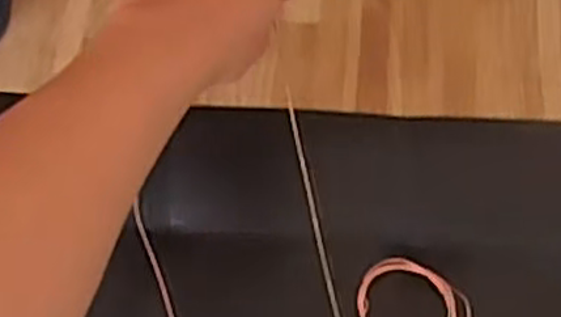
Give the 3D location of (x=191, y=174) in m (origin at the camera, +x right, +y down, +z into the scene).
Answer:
(-0.054, 0.010, 0.564)

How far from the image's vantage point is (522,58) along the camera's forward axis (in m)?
1.281

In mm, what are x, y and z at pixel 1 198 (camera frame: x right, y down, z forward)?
(-88, 13, 294)

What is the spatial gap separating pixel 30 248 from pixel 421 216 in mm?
294

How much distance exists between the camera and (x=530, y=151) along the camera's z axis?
0.575m

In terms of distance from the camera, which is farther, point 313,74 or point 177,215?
point 313,74

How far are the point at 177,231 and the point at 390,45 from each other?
79.1 cm

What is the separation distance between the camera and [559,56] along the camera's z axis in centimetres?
128.4

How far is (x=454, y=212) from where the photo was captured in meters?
0.547

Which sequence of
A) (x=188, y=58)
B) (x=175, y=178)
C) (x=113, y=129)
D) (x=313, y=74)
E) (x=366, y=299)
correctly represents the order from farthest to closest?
1. (x=313, y=74)
2. (x=175, y=178)
3. (x=366, y=299)
4. (x=188, y=58)
5. (x=113, y=129)

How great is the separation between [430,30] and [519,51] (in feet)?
0.409

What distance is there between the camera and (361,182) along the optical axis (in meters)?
0.557

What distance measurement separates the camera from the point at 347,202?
54.8 cm

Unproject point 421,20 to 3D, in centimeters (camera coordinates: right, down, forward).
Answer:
(19.7, -19.2, 131.3)

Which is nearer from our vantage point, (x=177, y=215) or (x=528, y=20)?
(x=177, y=215)

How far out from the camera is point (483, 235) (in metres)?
0.538

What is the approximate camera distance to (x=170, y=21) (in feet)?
1.341

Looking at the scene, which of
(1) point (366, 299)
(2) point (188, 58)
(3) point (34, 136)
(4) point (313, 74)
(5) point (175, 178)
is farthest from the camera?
(4) point (313, 74)

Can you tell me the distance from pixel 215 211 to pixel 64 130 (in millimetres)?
230

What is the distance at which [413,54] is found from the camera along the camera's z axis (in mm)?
1274

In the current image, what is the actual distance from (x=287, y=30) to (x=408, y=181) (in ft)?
2.454

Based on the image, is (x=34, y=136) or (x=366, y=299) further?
(x=366, y=299)

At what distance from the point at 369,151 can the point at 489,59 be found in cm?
75.1
